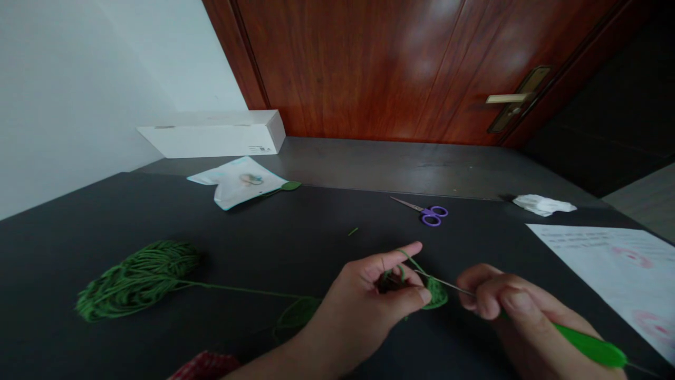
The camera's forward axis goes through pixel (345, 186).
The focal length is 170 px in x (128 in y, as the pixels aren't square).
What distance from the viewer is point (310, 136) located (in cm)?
75.0

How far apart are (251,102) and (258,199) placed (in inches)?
22.45

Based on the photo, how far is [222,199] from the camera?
1.156 ft

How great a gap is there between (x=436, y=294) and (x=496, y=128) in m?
0.78

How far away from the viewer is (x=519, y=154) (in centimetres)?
61.1

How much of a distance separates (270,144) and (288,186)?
0.25 meters

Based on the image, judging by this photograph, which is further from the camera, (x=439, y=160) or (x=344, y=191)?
(x=439, y=160)

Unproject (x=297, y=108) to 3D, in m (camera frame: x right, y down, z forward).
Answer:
(-0.187, -0.402, 0.648)

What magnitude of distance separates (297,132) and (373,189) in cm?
56.2

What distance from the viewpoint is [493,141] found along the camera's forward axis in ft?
2.19

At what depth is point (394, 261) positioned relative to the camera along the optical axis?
16.3 cm

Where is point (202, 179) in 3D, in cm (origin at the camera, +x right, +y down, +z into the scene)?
(-31.2, -2.1, 36.4)

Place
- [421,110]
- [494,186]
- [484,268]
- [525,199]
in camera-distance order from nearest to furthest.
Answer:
1. [484,268]
2. [525,199]
3. [494,186]
4. [421,110]

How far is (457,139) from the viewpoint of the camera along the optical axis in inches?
26.70

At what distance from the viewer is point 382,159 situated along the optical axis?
56.0 cm

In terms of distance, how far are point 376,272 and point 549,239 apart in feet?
1.16

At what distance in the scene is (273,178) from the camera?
1.422 ft

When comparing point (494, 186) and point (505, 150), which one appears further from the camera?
point (505, 150)

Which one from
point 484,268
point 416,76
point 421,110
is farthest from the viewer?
point 421,110

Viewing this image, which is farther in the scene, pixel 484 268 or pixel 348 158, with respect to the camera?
pixel 348 158

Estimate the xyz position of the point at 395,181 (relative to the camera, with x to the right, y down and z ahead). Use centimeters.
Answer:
(12.7, -2.0, 43.2)

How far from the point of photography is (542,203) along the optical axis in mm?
334

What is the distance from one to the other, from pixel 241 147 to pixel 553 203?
0.80 metres
